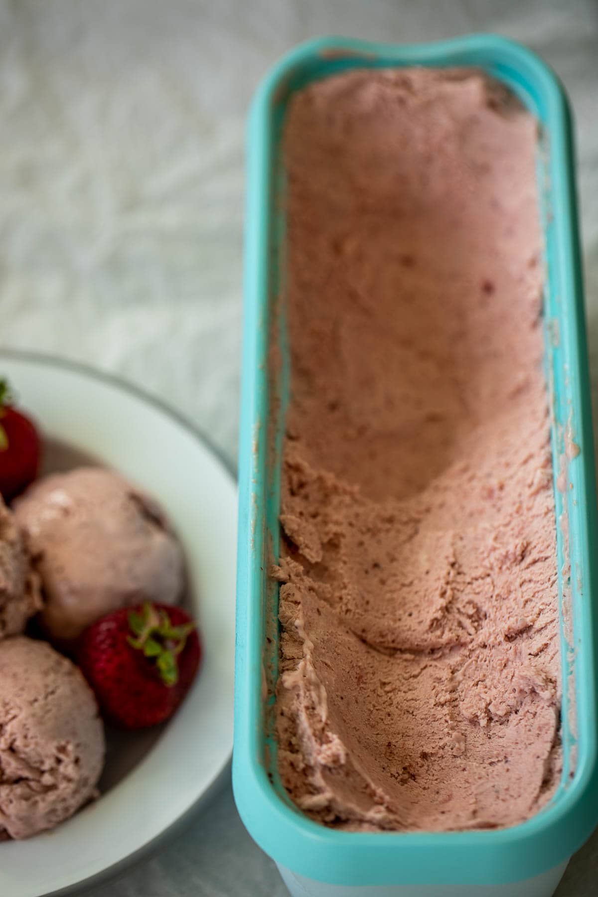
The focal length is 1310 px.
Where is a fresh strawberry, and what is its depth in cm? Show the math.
Pixel: (140, 663)
Endpoints: (109, 720), (169, 605)
Span in pixels = √((169 − 109)² + (720 − 605)²) = 130 px
Actual span ≈ 3.3 cm
Distance from the camera = focal length × actual span / span in pixels = 1310 × 3.3 / 130 = 33.3 cm
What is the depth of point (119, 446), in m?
0.382
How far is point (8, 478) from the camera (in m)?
0.363
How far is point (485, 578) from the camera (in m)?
0.313
